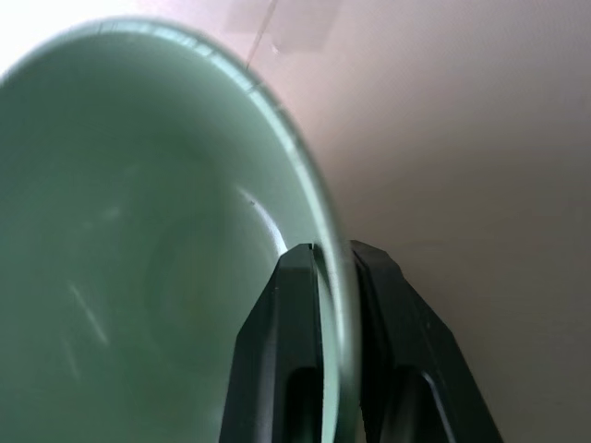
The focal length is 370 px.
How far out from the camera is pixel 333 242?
6.9 centimetres

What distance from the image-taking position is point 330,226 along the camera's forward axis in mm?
68

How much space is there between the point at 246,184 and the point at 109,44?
51 mm

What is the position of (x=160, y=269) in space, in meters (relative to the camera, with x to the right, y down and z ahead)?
(-0.050, 0.017, 0.134)

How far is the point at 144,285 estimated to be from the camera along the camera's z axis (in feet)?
0.44

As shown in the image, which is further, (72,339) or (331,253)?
(72,339)

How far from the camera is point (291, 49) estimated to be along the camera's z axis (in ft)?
0.48

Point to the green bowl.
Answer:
(139,231)

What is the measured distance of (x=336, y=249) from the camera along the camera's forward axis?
6.9cm

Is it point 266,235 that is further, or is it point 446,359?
point 266,235

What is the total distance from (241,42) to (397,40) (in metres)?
0.07

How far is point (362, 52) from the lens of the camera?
4.93 inches

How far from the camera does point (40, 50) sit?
3.29 inches

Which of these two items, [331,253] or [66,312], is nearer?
[331,253]

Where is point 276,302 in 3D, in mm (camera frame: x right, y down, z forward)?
(-4, 15, 67)

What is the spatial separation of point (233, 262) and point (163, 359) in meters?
0.05

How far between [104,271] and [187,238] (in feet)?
0.12

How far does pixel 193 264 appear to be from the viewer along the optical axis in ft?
0.43
